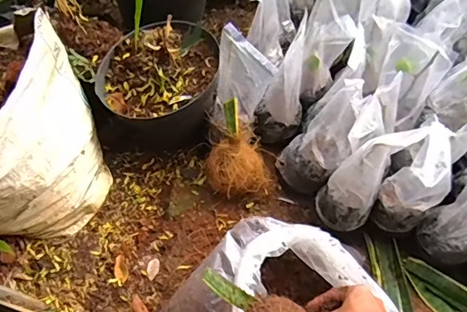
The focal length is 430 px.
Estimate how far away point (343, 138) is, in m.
0.677
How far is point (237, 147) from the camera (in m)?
0.715
